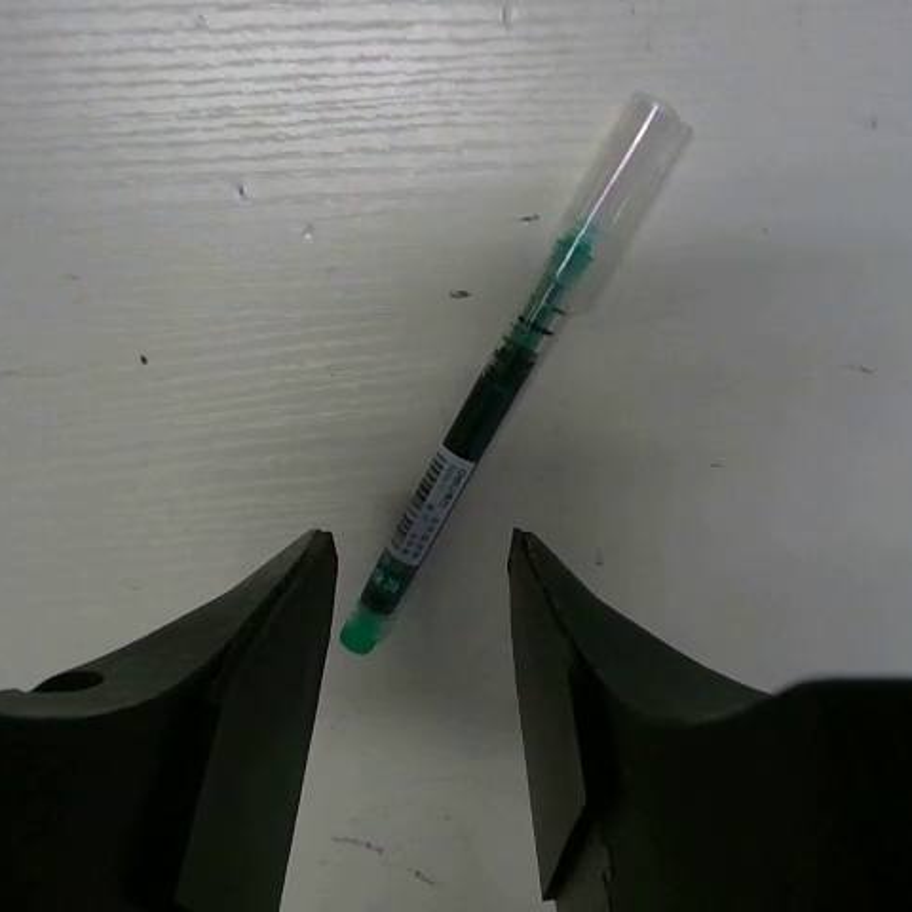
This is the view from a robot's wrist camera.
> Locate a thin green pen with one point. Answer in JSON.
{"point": [500, 407]}
